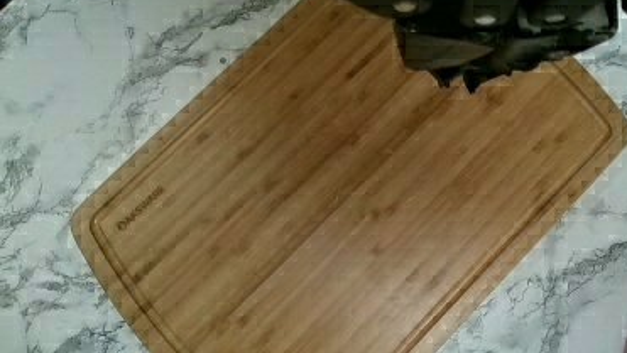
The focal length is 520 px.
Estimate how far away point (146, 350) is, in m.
0.423
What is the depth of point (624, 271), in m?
0.437
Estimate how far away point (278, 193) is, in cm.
43.8
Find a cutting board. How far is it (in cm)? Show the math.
Position in the image: (355, 206)
Edges: (230, 66), (466, 317)
Size in the image = sqrt((466 - 230)**2 + (317 - 66)**2) = 345 px
True size ~ 29.5 cm
Depth = focal length * true size / size in the image = 520 * 29.5 / 345 = 44.5 cm
